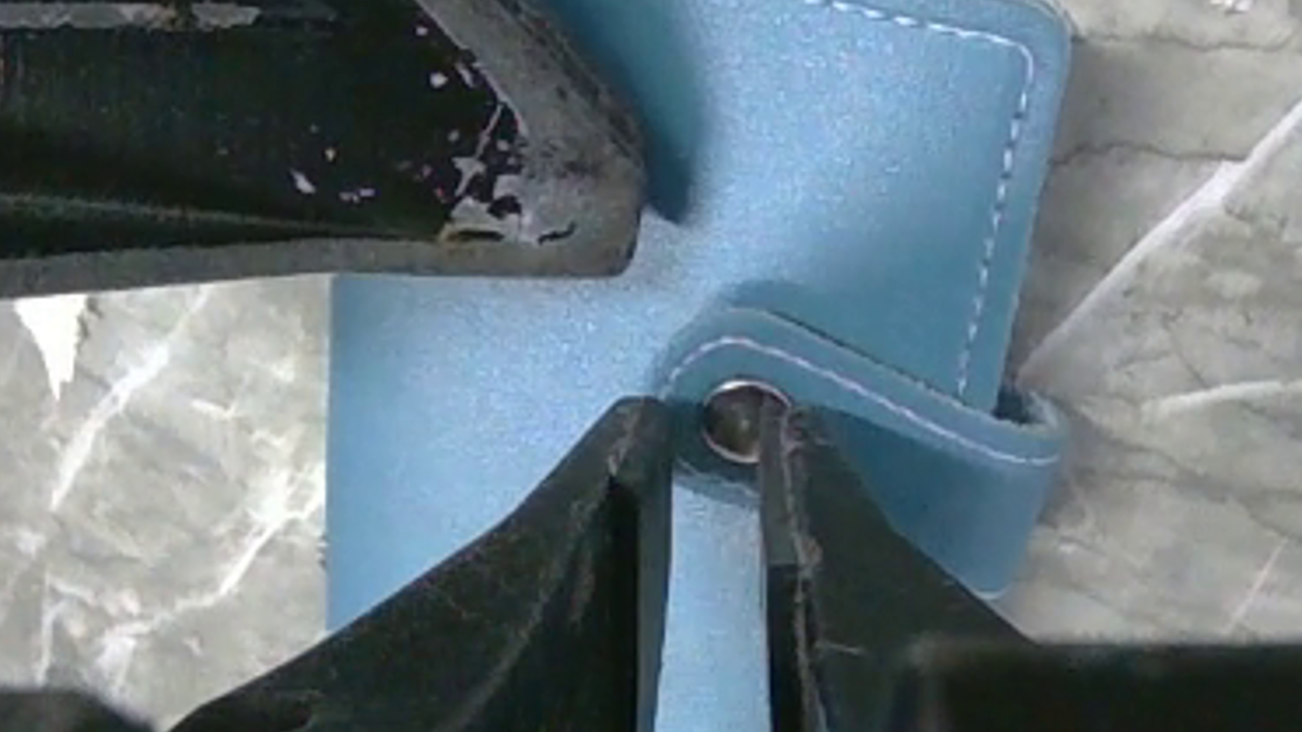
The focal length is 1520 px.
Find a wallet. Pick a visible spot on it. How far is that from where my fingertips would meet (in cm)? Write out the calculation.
Where the fingertips would meet: pixel (714, 436), depth ≈ 14.9 cm
Wallet: pixel (841, 85), depth ≈ 14.4 cm
Ahead = object depth − fingertip depth = 14.4 − 14.9 = -0.5 cm
Right of the fingertips ≈ 1.2 cm
Down from the fingertips ≈ -3.4 cm
Total distance = √(ahead² + right² + down²) = √((-0.5)² + 1.2² + (-3.4)²) = 3.6 cm
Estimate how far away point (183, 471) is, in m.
0.21
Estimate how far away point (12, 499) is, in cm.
22.7
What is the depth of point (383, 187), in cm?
13.7
